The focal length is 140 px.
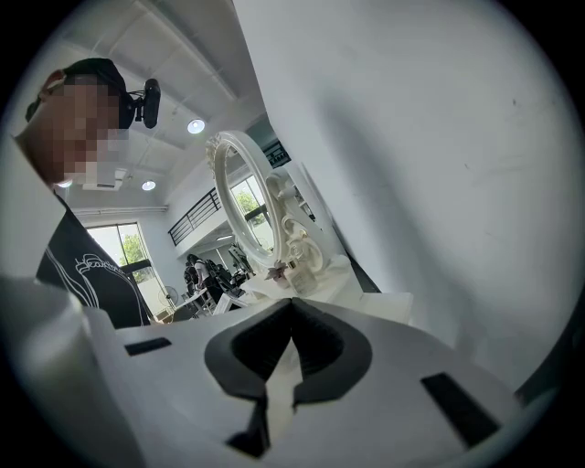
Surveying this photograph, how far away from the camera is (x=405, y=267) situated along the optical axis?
48.1 centimetres

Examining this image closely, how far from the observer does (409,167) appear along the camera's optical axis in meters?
0.25

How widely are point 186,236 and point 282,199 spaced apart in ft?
19.41

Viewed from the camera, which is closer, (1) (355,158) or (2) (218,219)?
(1) (355,158)

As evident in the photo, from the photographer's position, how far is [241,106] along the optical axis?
3.43 metres

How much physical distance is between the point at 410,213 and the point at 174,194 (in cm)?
669.4

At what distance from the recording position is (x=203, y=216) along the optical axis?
176.36 inches

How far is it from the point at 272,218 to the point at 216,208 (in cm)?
476.3

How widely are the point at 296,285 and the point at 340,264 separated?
0.395ft

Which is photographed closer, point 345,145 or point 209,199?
point 345,145

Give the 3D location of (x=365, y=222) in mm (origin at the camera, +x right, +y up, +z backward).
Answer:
(424, 52, -757)

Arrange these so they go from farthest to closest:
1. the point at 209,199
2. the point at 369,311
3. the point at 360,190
the point at 209,199
the point at 360,190
the point at 369,311

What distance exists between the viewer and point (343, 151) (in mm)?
543

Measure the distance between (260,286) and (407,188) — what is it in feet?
2.15

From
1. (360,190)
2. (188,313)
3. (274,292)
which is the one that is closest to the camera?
(274,292)

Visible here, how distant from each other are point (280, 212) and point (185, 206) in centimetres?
585.3

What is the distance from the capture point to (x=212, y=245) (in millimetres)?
5354

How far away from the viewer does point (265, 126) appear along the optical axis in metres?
3.75

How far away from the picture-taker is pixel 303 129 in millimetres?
904

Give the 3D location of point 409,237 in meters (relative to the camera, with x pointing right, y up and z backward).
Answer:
(0.387, -0.019, -0.377)

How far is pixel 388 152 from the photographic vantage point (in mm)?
291

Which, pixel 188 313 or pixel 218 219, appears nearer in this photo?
pixel 188 313

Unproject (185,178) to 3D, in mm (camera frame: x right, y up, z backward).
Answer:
(-4047, 1981, -4237)
